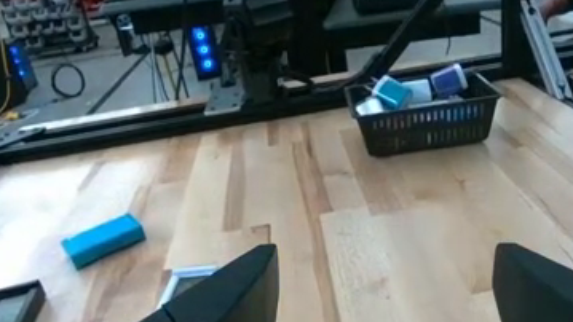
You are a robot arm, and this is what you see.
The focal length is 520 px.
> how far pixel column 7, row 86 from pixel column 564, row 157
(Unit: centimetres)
about 408.0 cm
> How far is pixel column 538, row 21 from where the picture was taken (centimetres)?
about 65.7 cm
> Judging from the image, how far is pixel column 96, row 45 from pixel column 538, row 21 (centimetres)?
about 448.3 cm
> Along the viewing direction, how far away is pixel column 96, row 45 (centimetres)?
about 462.1 cm
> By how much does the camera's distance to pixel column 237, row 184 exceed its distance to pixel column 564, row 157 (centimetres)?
about 7.5 cm
